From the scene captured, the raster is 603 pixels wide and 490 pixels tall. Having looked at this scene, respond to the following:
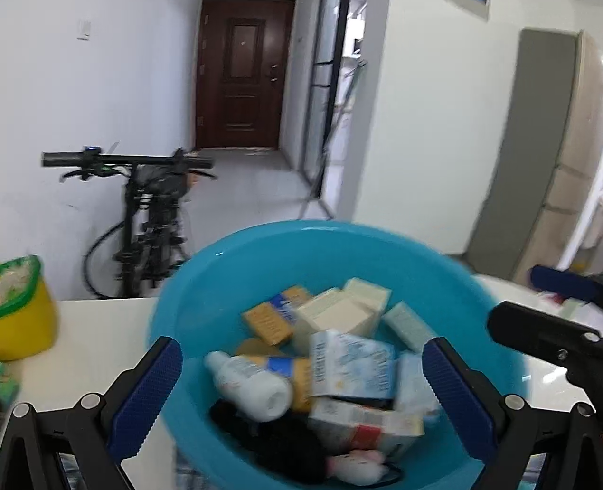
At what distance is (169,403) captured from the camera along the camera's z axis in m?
0.150

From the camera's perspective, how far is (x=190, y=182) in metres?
2.664

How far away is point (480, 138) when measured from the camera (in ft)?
4.690

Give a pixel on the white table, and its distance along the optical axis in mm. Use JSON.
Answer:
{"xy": [99, 328], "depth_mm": 295}

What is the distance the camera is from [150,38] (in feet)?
4.440

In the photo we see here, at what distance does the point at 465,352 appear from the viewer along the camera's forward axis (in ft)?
0.884

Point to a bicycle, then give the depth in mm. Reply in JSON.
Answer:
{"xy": [151, 224], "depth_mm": 1075}

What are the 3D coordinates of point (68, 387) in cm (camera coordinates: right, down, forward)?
(-25.8, 15.4, 21.4)

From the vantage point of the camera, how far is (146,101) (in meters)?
1.590

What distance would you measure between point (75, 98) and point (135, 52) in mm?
723

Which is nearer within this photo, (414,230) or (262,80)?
(414,230)

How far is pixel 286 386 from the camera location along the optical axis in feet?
0.670

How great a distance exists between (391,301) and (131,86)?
1.734 meters

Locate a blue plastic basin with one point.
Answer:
(484, 314)

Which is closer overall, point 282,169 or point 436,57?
point 436,57

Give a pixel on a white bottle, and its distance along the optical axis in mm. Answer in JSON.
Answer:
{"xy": [251, 383], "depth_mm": 196}

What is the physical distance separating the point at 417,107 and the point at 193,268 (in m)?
1.440

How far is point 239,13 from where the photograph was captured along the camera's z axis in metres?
2.829

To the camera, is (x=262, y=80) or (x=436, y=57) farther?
(x=262, y=80)

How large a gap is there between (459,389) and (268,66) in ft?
13.378

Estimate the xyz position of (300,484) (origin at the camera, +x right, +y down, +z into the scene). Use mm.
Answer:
(-1, 173, 158)
